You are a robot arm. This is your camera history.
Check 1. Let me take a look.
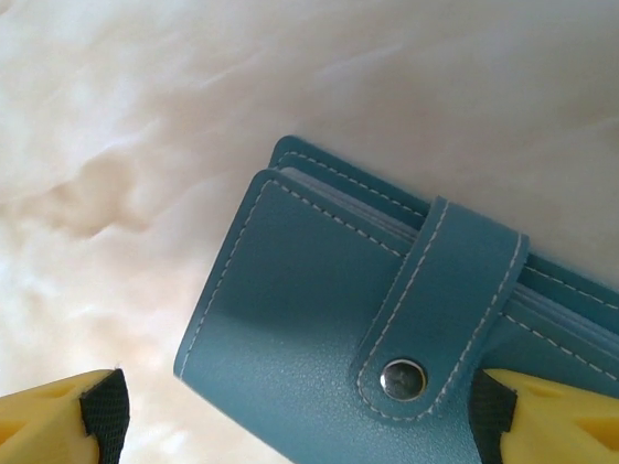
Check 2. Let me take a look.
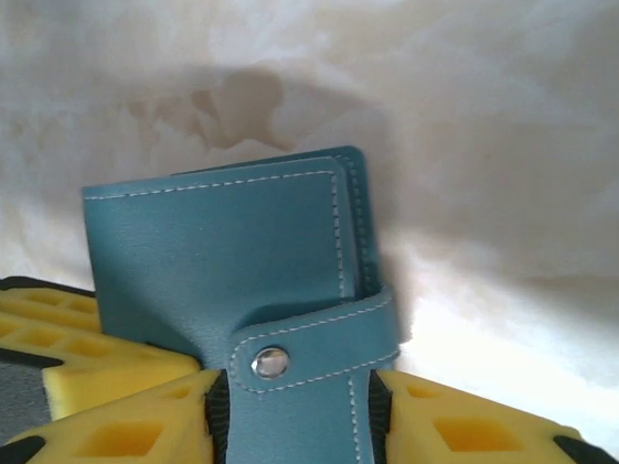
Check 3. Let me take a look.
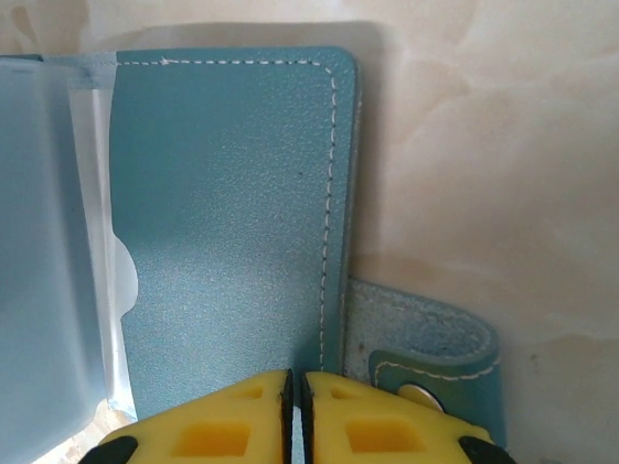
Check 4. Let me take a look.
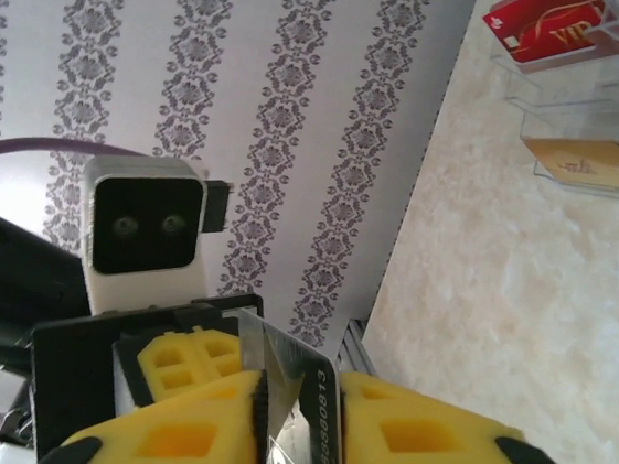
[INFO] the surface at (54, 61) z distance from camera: 22 inches.
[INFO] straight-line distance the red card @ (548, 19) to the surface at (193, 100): 18 inches.
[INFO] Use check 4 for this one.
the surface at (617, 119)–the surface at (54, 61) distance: 24 inches.
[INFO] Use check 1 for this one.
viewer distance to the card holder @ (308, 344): 4 inches.
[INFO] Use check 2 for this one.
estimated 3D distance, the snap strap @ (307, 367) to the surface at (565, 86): 4 inches.
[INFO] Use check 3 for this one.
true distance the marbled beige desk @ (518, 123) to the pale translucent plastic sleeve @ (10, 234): 4 inches.
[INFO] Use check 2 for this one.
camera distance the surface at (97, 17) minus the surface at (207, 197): 3 inches.
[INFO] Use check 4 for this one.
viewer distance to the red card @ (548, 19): 11 inches.
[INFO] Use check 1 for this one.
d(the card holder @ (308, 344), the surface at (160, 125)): 3 inches.
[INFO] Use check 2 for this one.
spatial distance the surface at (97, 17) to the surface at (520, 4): 6 inches.
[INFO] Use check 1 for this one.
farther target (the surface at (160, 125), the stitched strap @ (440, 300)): The surface at (160, 125).
